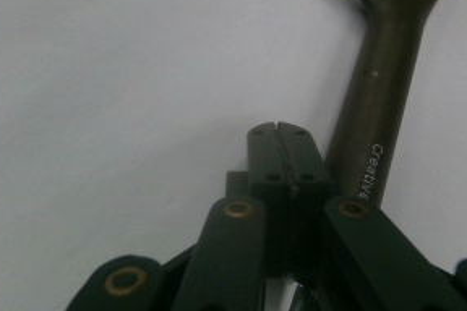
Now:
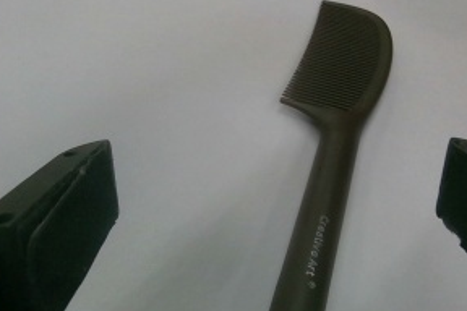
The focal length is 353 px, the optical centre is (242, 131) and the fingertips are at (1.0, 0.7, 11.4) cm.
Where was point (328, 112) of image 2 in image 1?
out of view
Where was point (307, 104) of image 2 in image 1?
out of view
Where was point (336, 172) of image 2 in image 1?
[391, 78]
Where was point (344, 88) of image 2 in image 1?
out of view
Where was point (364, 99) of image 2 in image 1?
out of view
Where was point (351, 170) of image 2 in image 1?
[407, 76]
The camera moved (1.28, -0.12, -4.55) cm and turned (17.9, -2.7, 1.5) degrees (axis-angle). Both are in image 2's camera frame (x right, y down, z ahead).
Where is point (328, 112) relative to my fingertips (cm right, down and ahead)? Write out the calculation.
Same point in image 1: out of view, so can't triangulate
Estimated depth: about 18.7 cm
Right of the camera = (x - centre x) * depth / focal length = (328 - 242) * 18.7 / 353 = 4.6 cm
Down from the camera = (y - centre y) * depth / focal length = (112 - 131) * 18.7 / 353 = -1.0 cm
Offset = (right, down, depth) - fingertips = (4.6, -1.0, 18.7) - (1.0, 0.7, 11.4) = (3.6, -1.7, 7.3) cm
Would the fingertips close on that exact spot? no
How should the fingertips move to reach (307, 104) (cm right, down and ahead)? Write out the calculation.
Same point in image 1: out of view, so can't triangulate
Estimated depth: about 19.0 cm
Right of the camera = (x - centre x) * depth / focal length = (307 - 242) * 19.0 / 353 = 3.5 cm
Down from the camera = (y - centre y) * depth / focal length = (104 - 131) * 19.0 / 353 = -1.5 cm
Offset = (right, down, depth) - fingertips = (3.5, -1.5, 19.0) - (1.0, 0.7, 11.4) = (2.5, -2.2, 7.6) cm
Would the fingertips close on that exact spot? no
